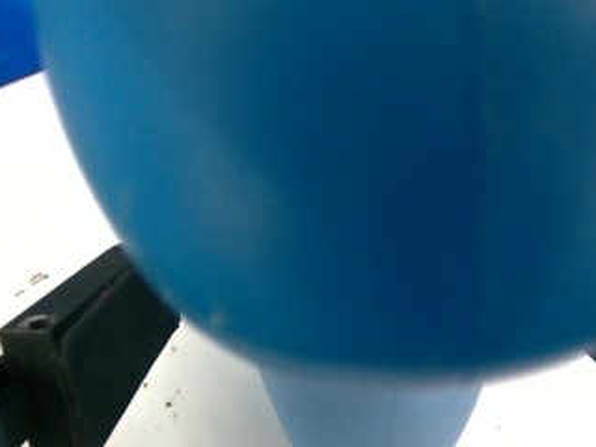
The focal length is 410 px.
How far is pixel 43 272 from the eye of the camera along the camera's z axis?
0.683 ft

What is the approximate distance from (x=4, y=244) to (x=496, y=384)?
0.24 metres

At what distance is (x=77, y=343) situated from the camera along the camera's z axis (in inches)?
2.56

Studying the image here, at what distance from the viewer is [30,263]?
0.21 meters

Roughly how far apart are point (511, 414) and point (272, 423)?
8.8 centimetres

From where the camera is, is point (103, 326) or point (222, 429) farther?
point (222, 429)

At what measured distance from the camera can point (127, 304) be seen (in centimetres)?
7.8

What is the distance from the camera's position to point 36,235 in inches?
8.78

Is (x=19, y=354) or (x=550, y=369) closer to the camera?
(x=19, y=354)

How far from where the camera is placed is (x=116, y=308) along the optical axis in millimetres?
74

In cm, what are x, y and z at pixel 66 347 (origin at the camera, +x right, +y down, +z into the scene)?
(-3.4, 1.8, 6.3)

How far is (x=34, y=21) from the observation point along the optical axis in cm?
30.0

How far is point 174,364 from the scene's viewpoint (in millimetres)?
172

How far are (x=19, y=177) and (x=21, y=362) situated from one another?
232 millimetres

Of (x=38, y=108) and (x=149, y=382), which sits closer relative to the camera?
(x=149, y=382)

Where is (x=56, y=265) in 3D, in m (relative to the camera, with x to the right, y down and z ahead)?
(-0.119, 0.021, 0.210)

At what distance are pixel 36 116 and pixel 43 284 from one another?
0.14 meters

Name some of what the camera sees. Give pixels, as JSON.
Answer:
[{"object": "bottle", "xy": [382, 176]}]
